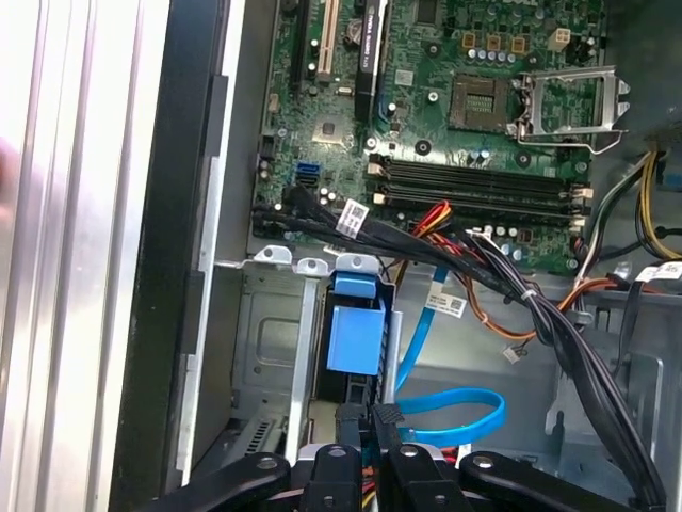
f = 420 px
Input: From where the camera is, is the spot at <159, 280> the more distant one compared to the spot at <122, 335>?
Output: No
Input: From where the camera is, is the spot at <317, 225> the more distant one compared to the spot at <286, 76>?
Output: No
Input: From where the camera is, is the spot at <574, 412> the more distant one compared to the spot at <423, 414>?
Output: No
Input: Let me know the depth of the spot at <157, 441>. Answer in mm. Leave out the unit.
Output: 154
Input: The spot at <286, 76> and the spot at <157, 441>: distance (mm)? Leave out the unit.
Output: 263
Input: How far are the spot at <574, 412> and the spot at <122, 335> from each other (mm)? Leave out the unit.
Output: 331
